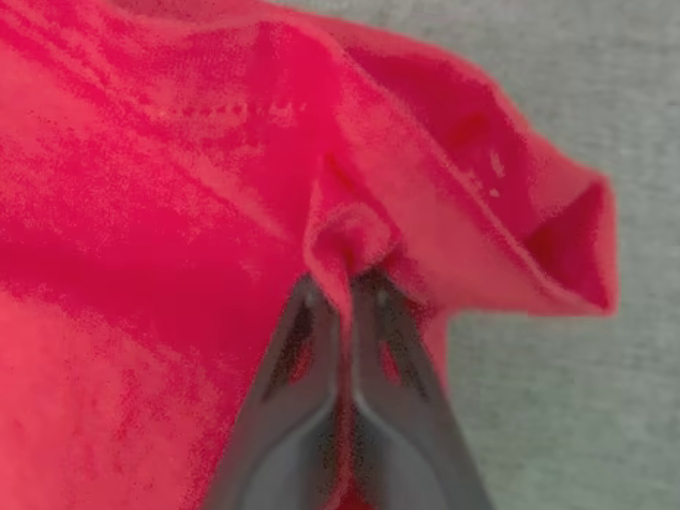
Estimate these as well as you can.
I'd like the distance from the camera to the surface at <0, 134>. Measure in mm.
132 millimetres
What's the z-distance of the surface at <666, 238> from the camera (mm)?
130 millimetres
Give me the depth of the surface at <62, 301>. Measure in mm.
130 millimetres
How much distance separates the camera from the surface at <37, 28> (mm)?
130 millimetres
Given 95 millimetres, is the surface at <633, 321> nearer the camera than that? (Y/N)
N
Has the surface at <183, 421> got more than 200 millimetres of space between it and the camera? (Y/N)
N
